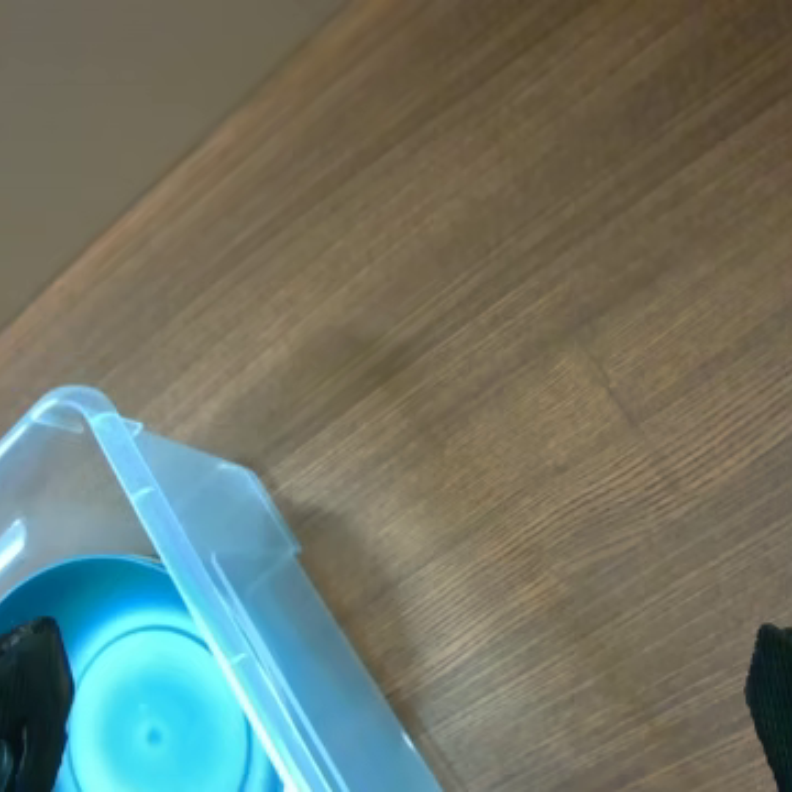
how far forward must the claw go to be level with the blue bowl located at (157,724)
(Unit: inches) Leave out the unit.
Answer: 7.8
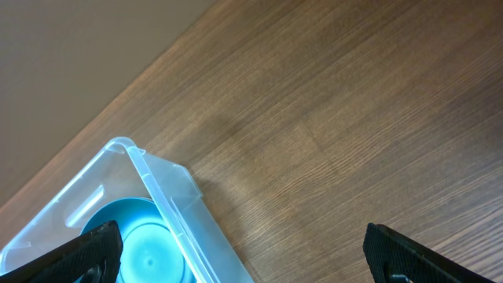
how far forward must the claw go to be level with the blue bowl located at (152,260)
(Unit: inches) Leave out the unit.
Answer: 7.7
